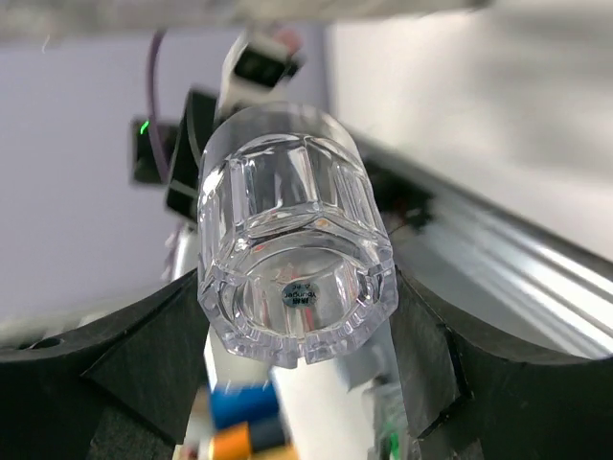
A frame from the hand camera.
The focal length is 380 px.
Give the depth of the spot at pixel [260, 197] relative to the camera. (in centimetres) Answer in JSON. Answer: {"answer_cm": 12.2}
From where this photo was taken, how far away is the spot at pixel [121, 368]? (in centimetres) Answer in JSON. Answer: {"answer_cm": 7.3}
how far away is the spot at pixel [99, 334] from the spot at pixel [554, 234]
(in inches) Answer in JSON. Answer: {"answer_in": 14.4}
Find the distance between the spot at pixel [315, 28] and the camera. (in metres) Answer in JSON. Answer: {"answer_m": 0.743}
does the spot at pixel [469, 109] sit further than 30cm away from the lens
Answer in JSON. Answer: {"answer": true}
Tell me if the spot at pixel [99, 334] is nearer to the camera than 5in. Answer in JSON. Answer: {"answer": true}
